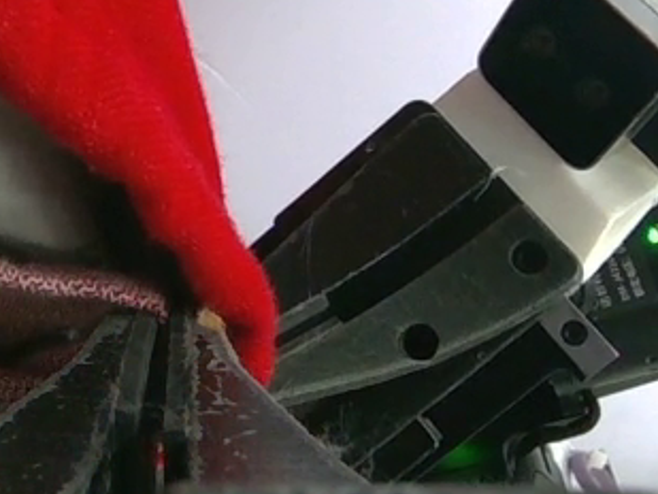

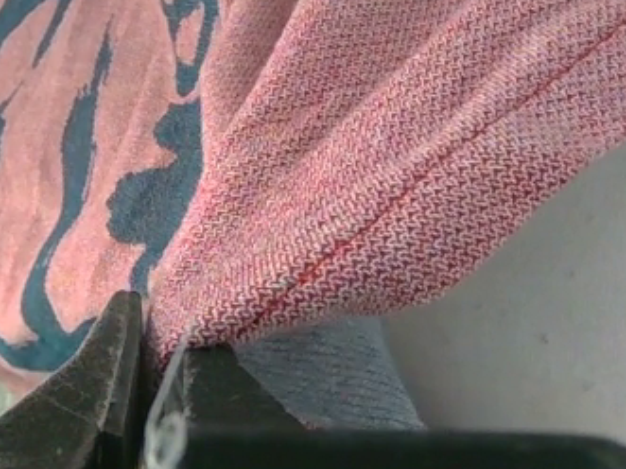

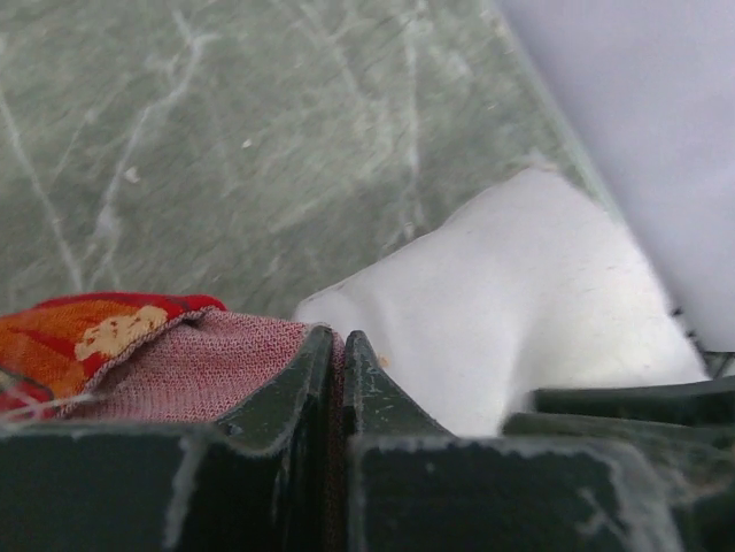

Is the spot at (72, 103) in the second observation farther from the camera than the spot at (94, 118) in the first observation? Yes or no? Yes
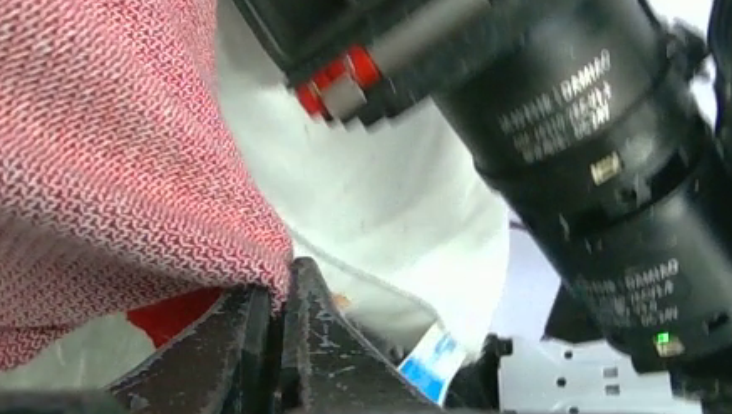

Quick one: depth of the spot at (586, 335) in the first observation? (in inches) 9.1 in
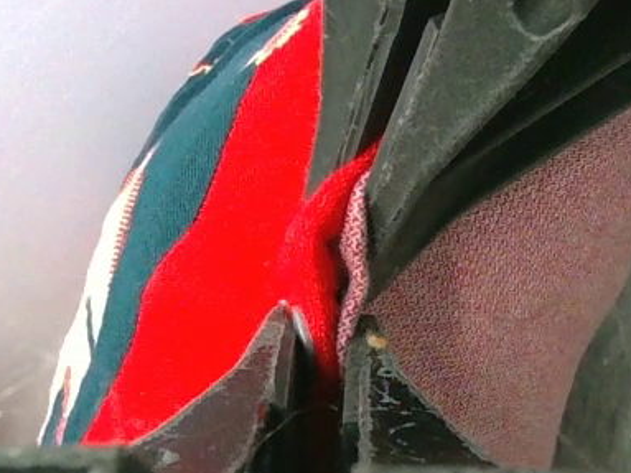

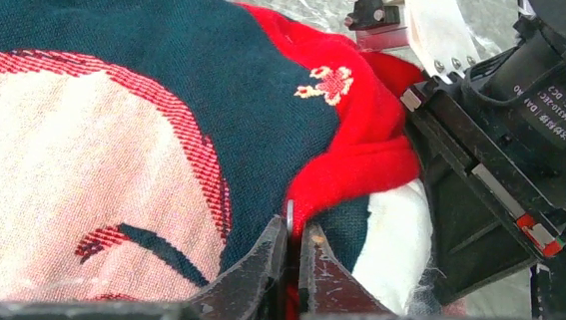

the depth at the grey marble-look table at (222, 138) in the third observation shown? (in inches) 13.0 in
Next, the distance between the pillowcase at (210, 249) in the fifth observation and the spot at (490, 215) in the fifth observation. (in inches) 2.6 in
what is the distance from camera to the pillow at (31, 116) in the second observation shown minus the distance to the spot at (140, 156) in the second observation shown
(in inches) 2.3 in
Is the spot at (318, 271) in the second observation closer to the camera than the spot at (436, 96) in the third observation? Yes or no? Yes
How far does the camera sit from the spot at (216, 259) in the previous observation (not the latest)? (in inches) 6.5 in
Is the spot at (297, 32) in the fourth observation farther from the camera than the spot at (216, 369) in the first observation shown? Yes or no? Yes
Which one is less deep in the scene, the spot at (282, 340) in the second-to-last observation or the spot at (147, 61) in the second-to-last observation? The spot at (282, 340) in the second-to-last observation
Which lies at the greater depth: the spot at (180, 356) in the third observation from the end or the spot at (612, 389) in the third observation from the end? The spot at (612, 389) in the third observation from the end
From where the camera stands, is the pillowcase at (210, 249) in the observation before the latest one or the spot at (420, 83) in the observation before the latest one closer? The spot at (420, 83) in the observation before the latest one
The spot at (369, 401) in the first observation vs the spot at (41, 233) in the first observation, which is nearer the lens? The spot at (41, 233) in the first observation
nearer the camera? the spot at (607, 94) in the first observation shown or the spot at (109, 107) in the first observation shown The spot at (109, 107) in the first observation shown
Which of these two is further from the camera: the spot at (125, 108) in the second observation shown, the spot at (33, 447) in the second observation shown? The spot at (125, 108) in the second observation shown
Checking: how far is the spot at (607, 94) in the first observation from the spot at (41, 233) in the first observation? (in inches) 5.7 in
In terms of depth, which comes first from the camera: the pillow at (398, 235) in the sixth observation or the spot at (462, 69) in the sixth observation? The pillow at (398, 235) in the sixth observation
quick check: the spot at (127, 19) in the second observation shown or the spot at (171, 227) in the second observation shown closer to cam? The spot at (171, 227) in the second observation shown
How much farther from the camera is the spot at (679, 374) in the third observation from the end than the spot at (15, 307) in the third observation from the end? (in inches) 4.4 in
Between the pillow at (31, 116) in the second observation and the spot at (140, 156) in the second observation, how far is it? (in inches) 3.5 in
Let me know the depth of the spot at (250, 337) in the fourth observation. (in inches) 3.9 in
